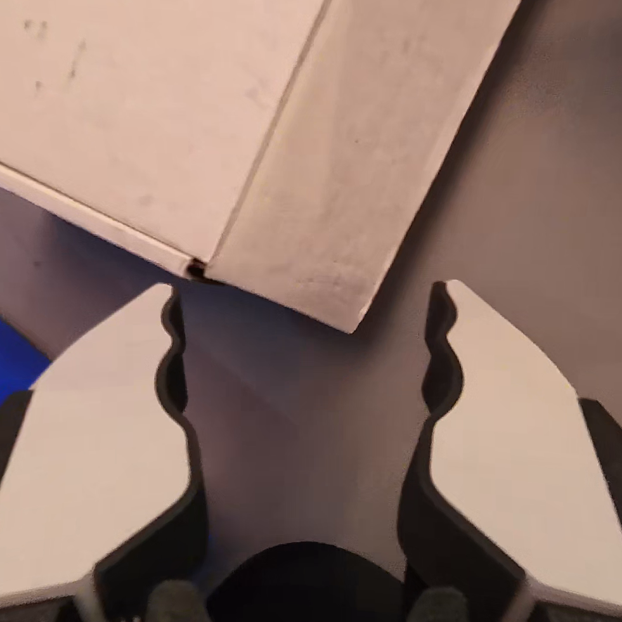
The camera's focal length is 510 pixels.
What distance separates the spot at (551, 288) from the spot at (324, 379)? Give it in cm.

7.9 cm

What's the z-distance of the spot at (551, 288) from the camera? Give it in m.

0.159 m

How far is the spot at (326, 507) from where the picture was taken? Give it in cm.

17.7 cm

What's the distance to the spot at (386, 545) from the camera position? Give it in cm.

17.1 cm

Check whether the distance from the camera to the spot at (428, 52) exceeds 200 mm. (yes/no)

no

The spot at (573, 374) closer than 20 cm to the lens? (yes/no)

yes

